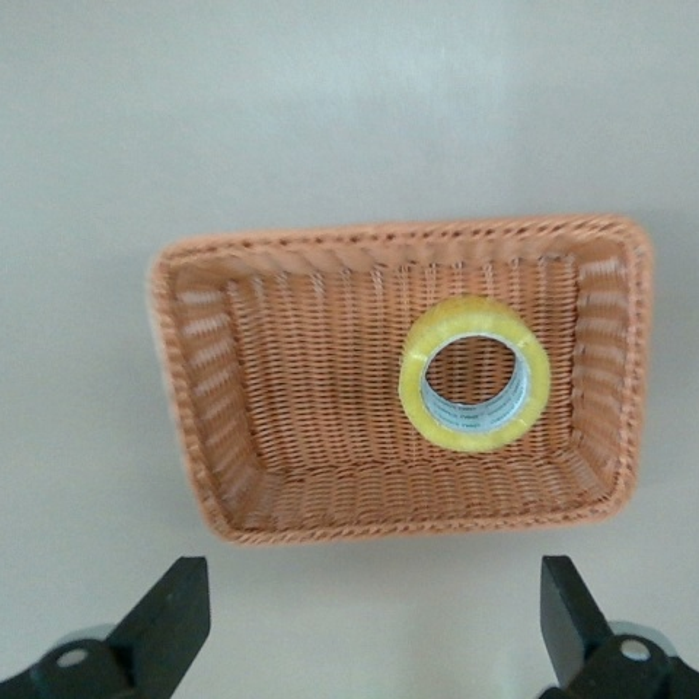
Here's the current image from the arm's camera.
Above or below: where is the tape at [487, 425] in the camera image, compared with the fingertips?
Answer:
above
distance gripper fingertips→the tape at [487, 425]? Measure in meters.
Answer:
approx. 0.28 m
